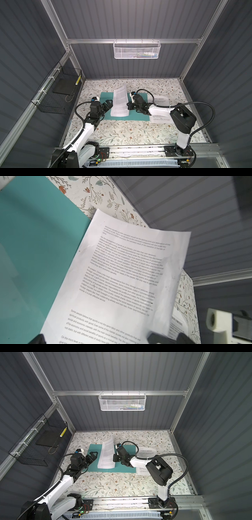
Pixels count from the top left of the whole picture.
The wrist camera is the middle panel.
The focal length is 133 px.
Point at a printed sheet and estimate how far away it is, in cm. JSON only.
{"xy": [117, 289], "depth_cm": 26.2}
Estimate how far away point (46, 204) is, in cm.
24.0
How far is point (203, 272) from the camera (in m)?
0.79
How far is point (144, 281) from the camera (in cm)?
26.2
